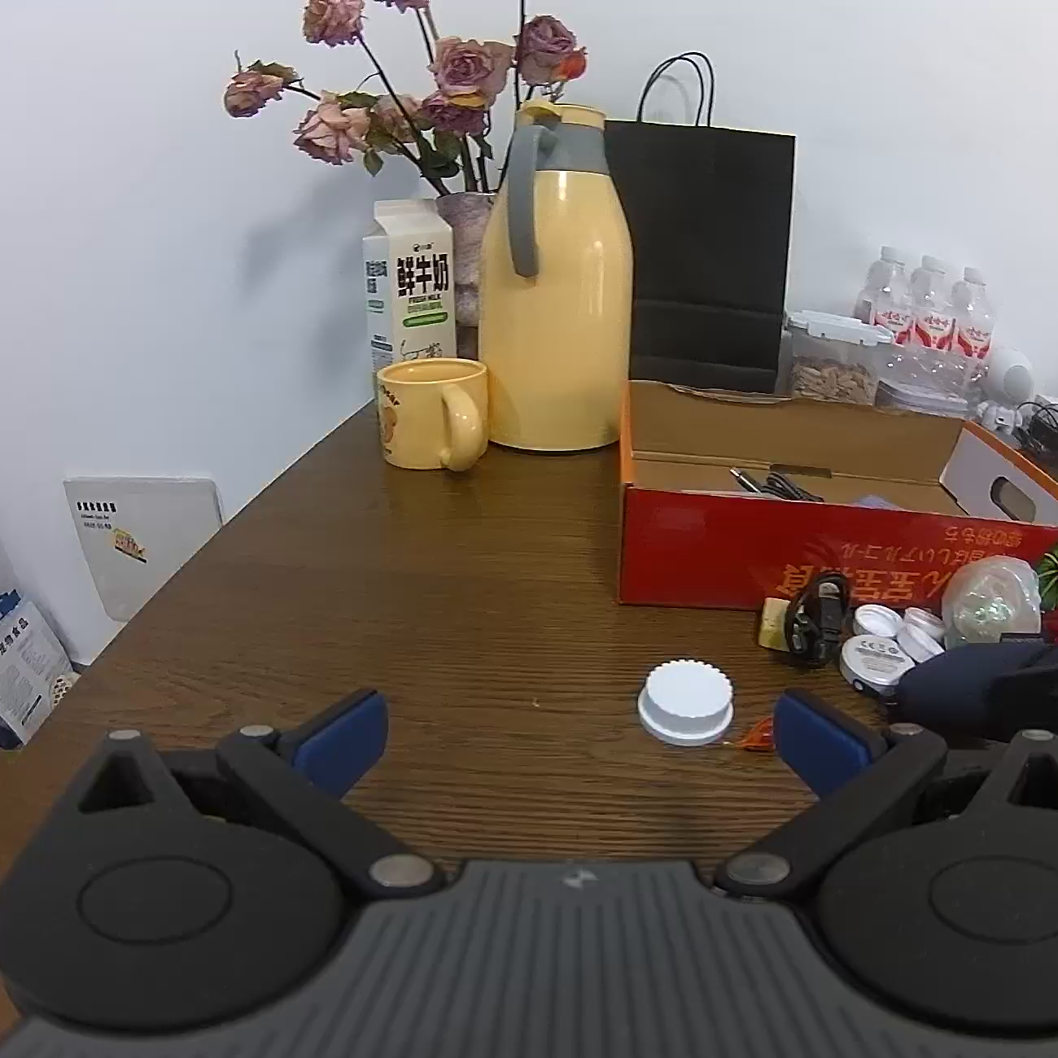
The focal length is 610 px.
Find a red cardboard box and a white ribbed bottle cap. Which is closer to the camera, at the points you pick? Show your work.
Red cardboard box: at (701, 541), depth ≈ 30.9 cm
White ribbed bottle cap: at (683, 703), depth ≈ 24.5 cm
Depths: 24.5 < 30.9
Answer: white ribbed bottle cap
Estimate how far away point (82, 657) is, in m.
1.109
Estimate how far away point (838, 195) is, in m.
0.623
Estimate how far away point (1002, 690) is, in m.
0.189
